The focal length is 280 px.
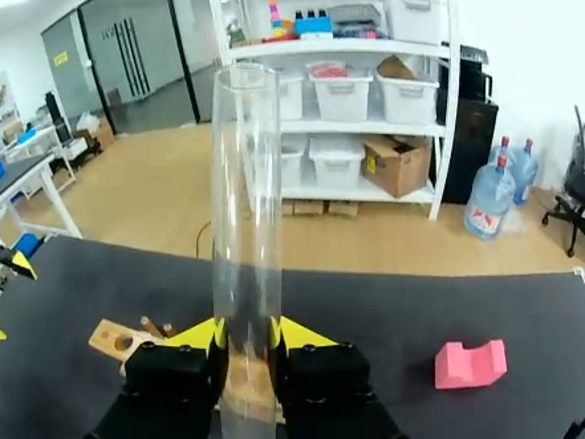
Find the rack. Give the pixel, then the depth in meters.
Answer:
(122, 337), 0.227 meters

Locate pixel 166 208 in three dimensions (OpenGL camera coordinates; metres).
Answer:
(-0.927, 0.079, -1.930)

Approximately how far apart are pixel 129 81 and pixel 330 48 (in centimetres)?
320.5

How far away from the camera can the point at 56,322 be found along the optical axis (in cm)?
31.7

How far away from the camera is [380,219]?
1641 millimetres

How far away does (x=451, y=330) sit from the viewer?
29.7cm

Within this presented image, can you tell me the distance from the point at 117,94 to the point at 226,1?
2900 mm

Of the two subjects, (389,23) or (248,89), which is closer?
(248,89)

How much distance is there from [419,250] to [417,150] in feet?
1.748

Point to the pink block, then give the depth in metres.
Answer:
(470, 365), 0.232 metres

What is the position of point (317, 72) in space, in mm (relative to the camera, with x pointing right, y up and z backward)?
(133, 680, -1175)

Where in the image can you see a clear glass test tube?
(246,269)

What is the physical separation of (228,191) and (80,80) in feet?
15.720

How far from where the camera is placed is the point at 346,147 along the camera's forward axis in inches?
59.67

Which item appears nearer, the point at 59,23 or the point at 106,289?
the point at 106,289

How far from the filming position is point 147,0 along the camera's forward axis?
227.0 centimetres

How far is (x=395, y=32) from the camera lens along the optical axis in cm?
99.8

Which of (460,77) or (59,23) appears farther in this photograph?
(59,23)

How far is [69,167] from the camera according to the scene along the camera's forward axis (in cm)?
248.7

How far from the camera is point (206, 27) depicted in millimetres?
2552
